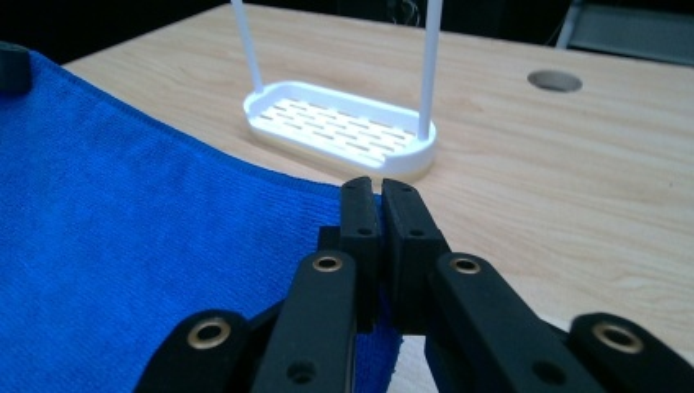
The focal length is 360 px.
Prompt: cloth visible? Reply YES or NO.
Response: YES

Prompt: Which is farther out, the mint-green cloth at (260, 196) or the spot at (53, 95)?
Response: Mint-green cloth not found

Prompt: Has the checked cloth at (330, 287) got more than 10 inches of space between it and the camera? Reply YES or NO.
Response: No checked cloth in this image

